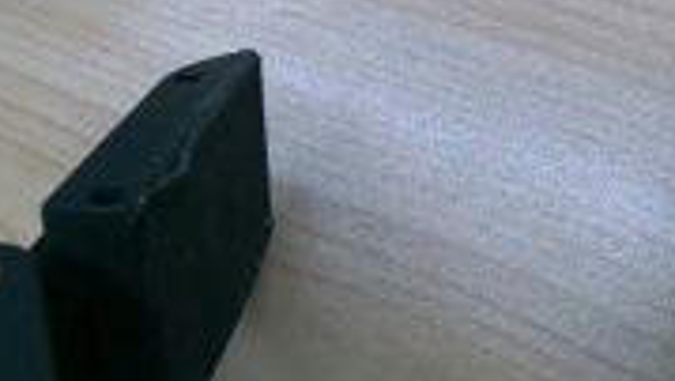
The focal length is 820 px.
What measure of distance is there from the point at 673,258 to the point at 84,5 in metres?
0.090

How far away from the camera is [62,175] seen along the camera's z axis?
11.4cm

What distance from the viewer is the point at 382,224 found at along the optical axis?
0.106 meters

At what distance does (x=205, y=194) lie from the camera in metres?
0.078

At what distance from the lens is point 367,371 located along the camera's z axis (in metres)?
0.100

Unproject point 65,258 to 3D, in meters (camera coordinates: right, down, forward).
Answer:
(-0.020, 0.005, 0.066)

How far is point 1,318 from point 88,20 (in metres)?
0.072

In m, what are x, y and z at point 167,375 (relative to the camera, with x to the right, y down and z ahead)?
(-0.013, 0.014, 0.070)

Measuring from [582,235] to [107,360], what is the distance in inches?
2.33

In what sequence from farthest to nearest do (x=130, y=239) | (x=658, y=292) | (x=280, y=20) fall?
(x=280, y=20) > (x=658, y=292) > (x=130, y=239)

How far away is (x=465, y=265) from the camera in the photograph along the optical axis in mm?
103

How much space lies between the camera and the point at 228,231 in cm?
8.4

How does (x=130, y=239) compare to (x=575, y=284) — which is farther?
(x=575, y=284)

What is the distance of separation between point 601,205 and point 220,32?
0.059 m

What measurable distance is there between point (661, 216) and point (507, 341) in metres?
0.026

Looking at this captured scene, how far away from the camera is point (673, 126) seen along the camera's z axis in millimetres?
106

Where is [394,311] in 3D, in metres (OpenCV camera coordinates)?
(0.007, 0.014, 0.102)

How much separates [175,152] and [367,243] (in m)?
0.038

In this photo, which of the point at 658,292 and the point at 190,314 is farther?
the point at 658,292

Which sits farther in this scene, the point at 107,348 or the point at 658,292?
the point at 658,292

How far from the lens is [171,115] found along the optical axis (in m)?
0.079

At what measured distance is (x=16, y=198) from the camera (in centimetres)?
11.4

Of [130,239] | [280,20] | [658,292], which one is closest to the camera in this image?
[130,239]
